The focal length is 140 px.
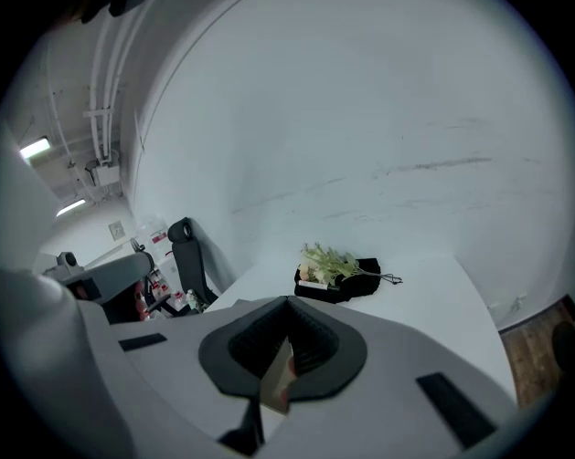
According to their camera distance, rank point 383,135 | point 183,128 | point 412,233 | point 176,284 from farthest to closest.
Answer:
point 176,284
point 183,128
point 412,233
point 383,135

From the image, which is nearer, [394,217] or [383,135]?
[383,135]

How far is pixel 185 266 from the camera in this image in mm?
963

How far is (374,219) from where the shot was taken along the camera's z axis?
1.303ft

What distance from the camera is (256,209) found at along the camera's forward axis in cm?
60.2

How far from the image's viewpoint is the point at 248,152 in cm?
50.7

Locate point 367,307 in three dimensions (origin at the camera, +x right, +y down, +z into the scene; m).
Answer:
(0.218, 0.214, 0.319)

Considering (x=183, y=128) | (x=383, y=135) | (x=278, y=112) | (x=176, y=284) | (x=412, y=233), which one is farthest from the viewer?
(x=176, y=284)

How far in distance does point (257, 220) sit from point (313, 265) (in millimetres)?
327

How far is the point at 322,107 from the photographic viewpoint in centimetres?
32.9

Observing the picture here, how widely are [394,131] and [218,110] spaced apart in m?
0.705

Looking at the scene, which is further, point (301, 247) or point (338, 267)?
point (301, 247)

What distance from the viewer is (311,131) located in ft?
1.237

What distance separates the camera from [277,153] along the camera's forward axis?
457mm

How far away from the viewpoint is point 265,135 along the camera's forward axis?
446mm

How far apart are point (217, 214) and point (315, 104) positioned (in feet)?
2.373

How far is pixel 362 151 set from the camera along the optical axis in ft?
1.107

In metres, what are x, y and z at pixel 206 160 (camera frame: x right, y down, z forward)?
(-0.438, -0.374, 0.633)

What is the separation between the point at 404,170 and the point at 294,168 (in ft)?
1.127

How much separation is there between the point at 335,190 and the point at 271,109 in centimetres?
37.0

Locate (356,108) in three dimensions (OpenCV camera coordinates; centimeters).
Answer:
(19.6, -34.7, 29.1)

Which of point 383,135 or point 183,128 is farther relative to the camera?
point 183,128

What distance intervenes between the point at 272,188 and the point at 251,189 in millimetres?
109
